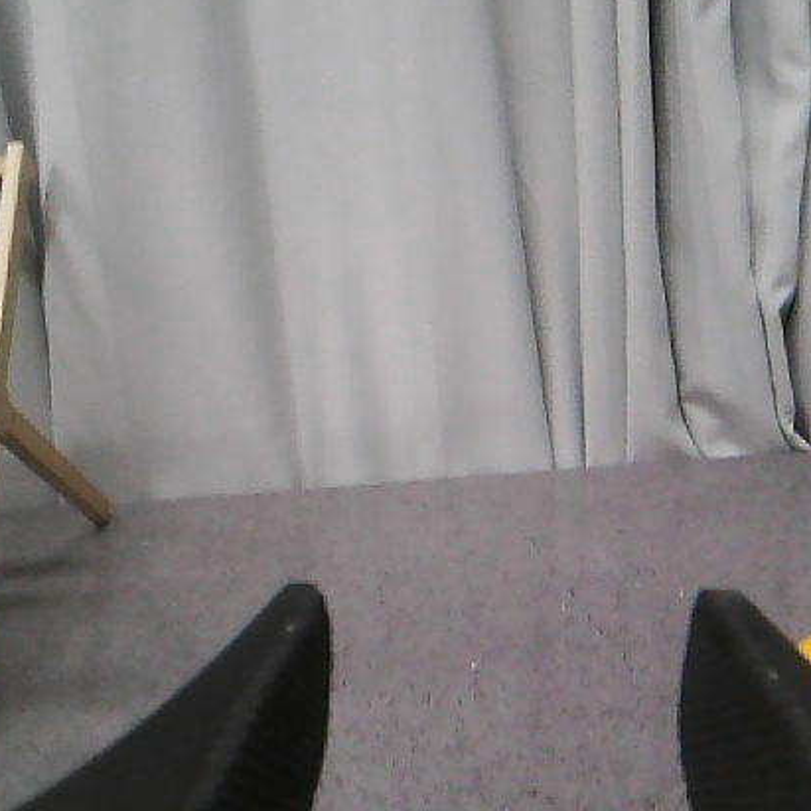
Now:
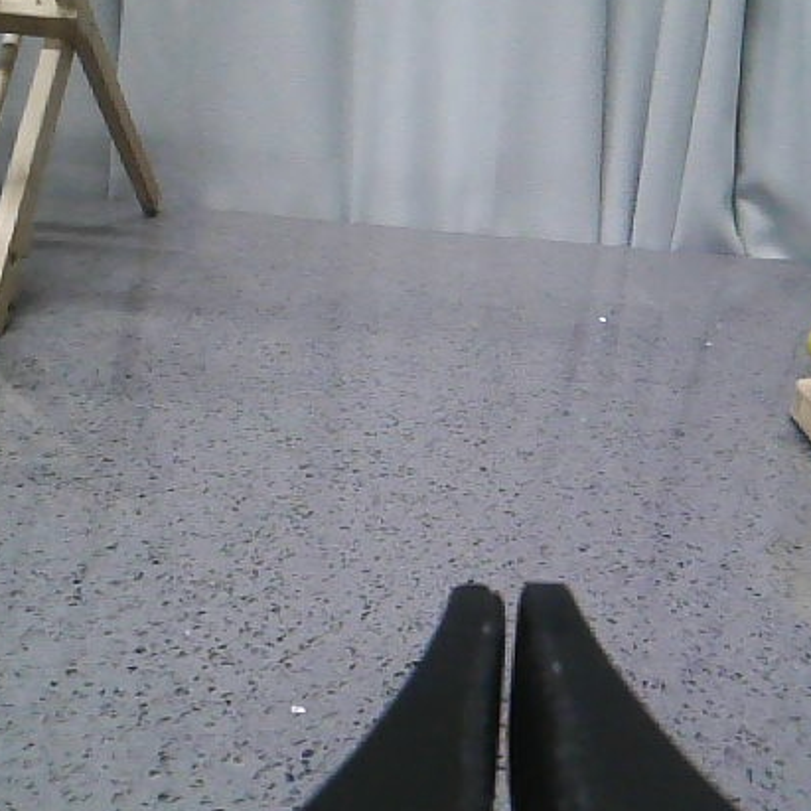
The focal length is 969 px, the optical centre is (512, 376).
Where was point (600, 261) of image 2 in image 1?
[556, 501]
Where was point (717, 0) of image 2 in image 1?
[628, 237]
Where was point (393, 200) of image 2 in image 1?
[344, 458]
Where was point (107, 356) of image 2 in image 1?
hidden
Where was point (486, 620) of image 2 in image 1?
on the gripper
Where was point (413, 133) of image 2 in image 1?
[354, 393]
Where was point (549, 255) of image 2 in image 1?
[505, 501]
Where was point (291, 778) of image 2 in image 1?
out of view
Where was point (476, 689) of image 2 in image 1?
on the gripper
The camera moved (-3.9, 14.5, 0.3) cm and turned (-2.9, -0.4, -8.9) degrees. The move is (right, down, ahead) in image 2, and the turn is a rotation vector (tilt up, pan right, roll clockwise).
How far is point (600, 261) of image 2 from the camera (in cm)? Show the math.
Match in image 1: (556, 501)
Lens distortion: small
Without the rotation = (556, 501) rotated by (2.9, 0.4, 8.9) degrees = (547, 457)
Shift in y = 457 - 261 = 196 px
Pixels from centre = 457 - 376 = 81 px
Depth = (focal length * move down - pixels from centre * move ahead) / shift = (969 * 14.5 - 81 * 0.3) / 196 = (14050.5 - 24.3) / 196 = 14026.2 / 196 = 71.6 cm
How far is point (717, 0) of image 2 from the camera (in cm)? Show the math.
Match in image 1: (628, 237)
Lens distortion: small
Without the rotation = (628, 237) rotated by (2.9, 0.4, 8.9) degrees = (660, 207)
Shift in y = 207 - 0 = 207 px
Pixels from centre = 207 - 376 = -169 px
Depth = (focal length * move down - pixels from centre * move ahead) / shift = (969 * 14.5 - (-169) * 0.3) / 207 = (14050.5 - (-50.7)) / 207 = 14101.2 / 207 = 68.1 cm
